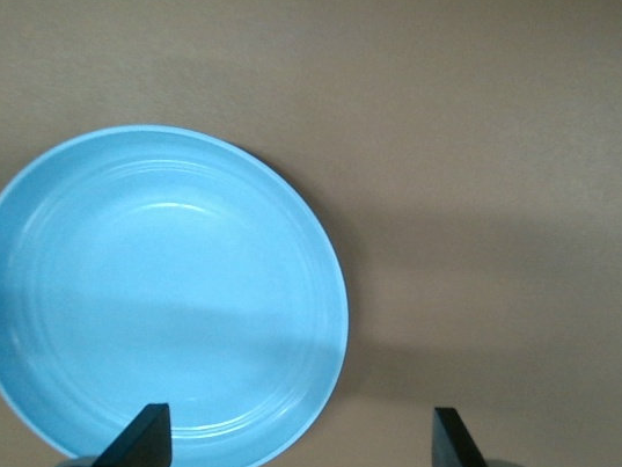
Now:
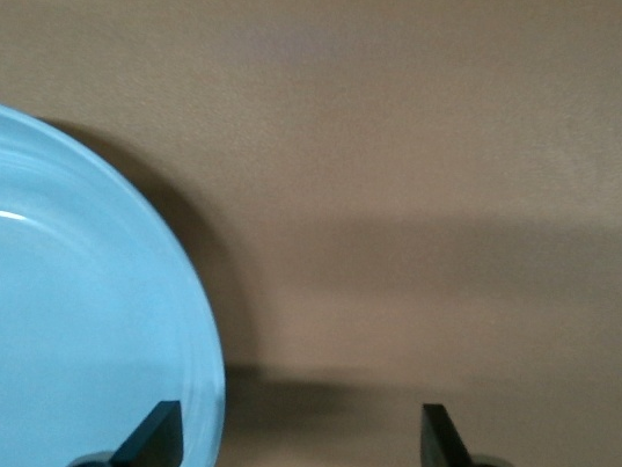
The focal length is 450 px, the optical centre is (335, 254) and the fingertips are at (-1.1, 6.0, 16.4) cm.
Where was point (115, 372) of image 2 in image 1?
[260, 323]
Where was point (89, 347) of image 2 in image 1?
[243, 303]
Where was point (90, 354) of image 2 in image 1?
[243, 308]
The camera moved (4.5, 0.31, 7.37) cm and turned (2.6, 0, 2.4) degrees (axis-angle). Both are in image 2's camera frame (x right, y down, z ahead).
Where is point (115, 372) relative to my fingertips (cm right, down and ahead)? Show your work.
In image 1: (260, 323)
Lens distortion: small
Corrected for the turn = (260, 323) rotated by (-2.6, 0, -2.4) degrees = (263, 347)
Shift in x = 263 - 115 = 148 px
Pixels from centre = 263 - 335 = -72 px
Depth = (focal length × move right - pixels from centre × move ahead) / shift = (450 × 4.5 - (-72) × 7.37) / 148 = (2025 - (-530.64)) / 148 = 2555.64 / 148 = 17.3 cm
Right of the camera = (x - centre x) × depth / focal length = (115 - 335) × 17.3 / 450 = -8.5 cm
Down from the camera = (y - centre y) × depth / focal length = (372 - 254) × 17.3 / 450 = 4.5 cm
Offset = (right, down, depth) - fingertips = (-8.5, 4.5, 17.3) - (-1.1, 6.0, 16.4) = (-7.4, -1.5, 0.9) cm
Would closing now pinch that exact spot? no
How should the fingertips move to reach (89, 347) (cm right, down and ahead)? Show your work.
In image 1: (243, 303)
Lens distortion: small
Corrected for the turn = (243, 303) rotated by (-2.6, 0, -2.4) degrees = (245, 328)
Shift in x = 245 - 89 = 156 px
Pixels from centre = 245 - 335 = -90 px
Depth = (focal length × move right - pixels from centre × move ahead) / shift = (450 × 4.5 - (-90) × 7.37) / 156 = (2025 - (-663.3)) / 156 = 2688.3 / 156 = 17.2 cm
Right of the camera = (x - centre x) × depth / focal length = (89 - 335) × 17.2 / 450 = -9.4 cm
Down from the camera = (y - centre y) × depth / focal length = (347 - 254) × 17.2 / 450 = 3.6 cm
Offset = (right, down, depth) - fingertips = (-9.4, 3.6, 17.2) - (-1.1, 6.0, 16.4) = (-8.3, -2.4, 0.8) cm
Would closing now pinch that exact spot? no
